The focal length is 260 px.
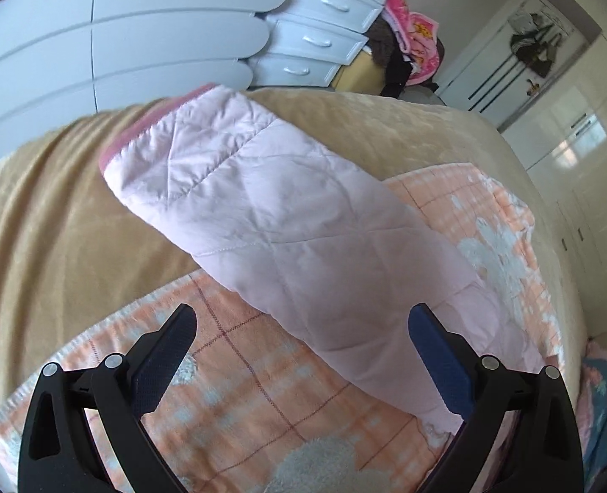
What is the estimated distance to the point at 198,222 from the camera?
14.5cm

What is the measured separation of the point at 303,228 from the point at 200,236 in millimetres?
65

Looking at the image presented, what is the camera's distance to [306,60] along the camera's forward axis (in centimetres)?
95.3

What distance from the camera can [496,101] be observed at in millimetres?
1867

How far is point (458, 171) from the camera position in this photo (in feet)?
1.278

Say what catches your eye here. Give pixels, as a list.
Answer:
- beige bedspread (46, 220)

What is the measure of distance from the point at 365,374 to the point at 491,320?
0.182 meters

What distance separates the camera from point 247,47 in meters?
0.681

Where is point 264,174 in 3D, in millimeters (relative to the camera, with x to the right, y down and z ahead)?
(-27, -51, 178)

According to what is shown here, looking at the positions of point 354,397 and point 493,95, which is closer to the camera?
point 354,397

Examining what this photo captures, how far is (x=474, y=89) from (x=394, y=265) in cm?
311.2

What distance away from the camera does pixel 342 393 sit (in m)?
0.164

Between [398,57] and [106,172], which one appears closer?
[106,172]

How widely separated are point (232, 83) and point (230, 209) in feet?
2.908

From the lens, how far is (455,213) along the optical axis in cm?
32.4

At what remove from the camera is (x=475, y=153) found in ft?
1.737

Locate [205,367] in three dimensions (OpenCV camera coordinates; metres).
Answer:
(-0.057, 0.072, 0.134)
